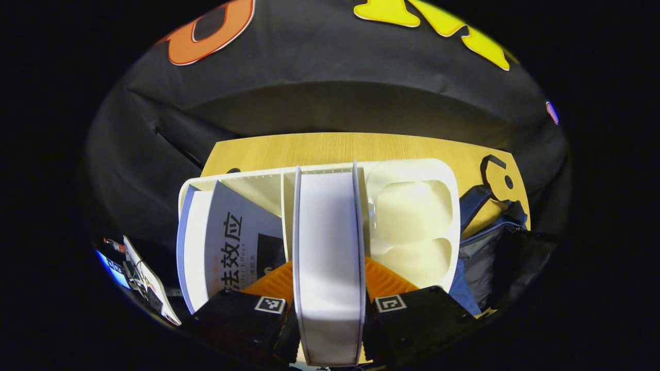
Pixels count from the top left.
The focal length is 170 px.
**quick q: point (341, 291) farther from cam than point (253, 251)?
Options: Yes | No**
No

**8 centimetres: is point (245, 251) farther than that from the camera?
Options: Yes | No**
Yes

**Point (239, 282) nearer to the lens than point (393, 259)?
Options: Yes | No**
Yes

**Estimate the camera's range to point (344, 276).
Options: 9 centimetres | 17 centimetres | 33 centimetres**
9 centimetres

**What's the depth of point (326, 253) in this frame?
Options: 10 centimetres | 16 centimetres**
10 centimetres

